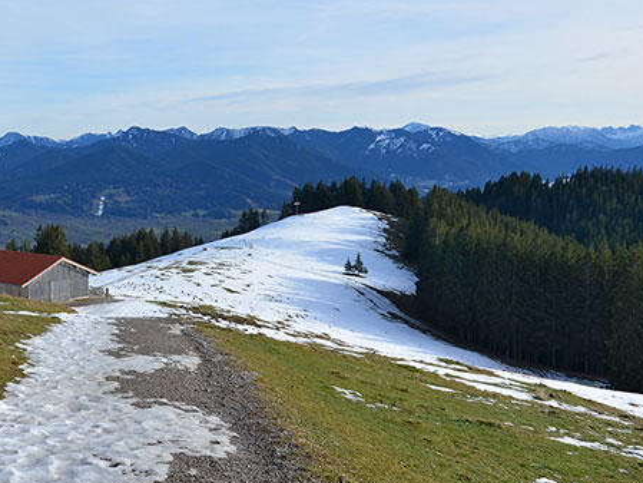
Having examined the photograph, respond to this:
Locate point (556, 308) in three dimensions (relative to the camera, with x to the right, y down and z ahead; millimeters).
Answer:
(29989, 8639, 78854)

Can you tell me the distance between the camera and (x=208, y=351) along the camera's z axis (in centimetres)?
2892

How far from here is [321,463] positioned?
14.0 m

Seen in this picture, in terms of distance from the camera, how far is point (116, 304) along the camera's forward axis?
47983 mm

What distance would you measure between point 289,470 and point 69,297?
52.5 metres

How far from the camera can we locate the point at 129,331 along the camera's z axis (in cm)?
3313

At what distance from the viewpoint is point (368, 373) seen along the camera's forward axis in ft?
110

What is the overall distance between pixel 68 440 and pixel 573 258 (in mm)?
76498

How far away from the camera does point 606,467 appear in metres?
21.3

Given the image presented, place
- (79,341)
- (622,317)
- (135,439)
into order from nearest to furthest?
1. (135,439)
2. (79,341)
3. (622,317)

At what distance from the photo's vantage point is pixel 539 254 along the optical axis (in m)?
83.1

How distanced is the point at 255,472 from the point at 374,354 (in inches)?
1315

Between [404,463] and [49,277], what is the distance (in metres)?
50.0

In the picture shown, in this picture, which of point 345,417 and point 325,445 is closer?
point 325,445

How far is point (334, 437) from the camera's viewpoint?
55.6ft

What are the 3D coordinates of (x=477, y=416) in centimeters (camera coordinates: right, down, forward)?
(671, 767, 2649)

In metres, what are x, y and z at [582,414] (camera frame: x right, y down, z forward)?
(13.47, 9.06, 32.35)

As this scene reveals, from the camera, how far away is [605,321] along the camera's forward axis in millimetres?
75431

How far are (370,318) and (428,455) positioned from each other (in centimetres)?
5987

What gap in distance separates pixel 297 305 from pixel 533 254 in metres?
34.5

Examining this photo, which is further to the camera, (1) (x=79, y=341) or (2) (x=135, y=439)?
(1) (x=79, y=341)

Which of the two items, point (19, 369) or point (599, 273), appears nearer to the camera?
point (19, 369)

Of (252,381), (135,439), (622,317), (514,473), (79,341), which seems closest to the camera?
(135,439)
